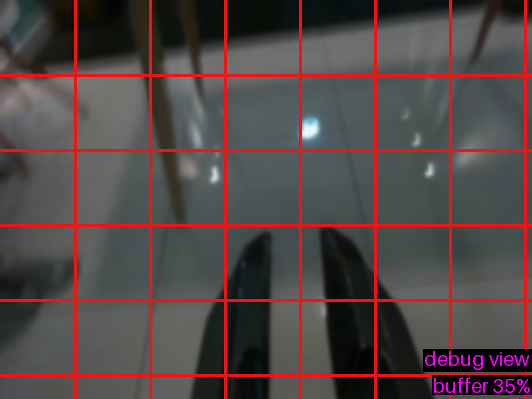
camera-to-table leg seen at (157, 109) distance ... 753 millimetres
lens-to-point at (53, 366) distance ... 819 millimetres
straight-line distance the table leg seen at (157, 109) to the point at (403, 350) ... 775 millimetres
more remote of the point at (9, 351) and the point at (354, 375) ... The point at (9, 351)
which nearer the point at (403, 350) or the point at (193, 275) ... The point at (403, 350)
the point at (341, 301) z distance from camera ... 80 millimetres
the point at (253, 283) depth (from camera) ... 84 millimetres
